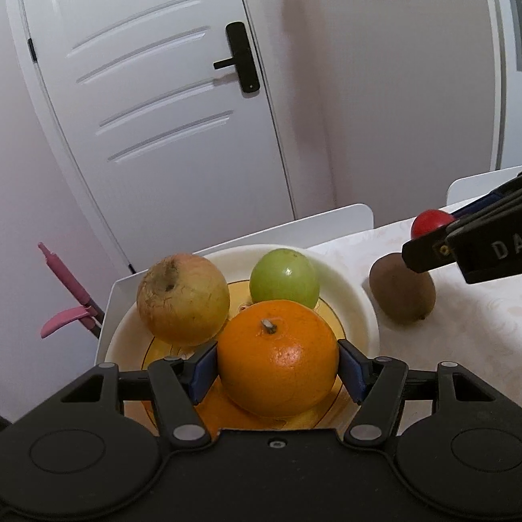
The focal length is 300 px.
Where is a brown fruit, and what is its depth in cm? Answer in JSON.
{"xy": [182, 294], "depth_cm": 20.0}
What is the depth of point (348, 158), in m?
0.981
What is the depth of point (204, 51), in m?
0.786
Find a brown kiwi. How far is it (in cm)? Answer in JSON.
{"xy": [405, 294], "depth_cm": 20.6}
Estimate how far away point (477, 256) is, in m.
0.080
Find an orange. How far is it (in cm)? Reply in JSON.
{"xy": [276, 350], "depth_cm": 12.2}
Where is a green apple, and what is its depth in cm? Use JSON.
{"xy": [282, 274], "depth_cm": 21.2}
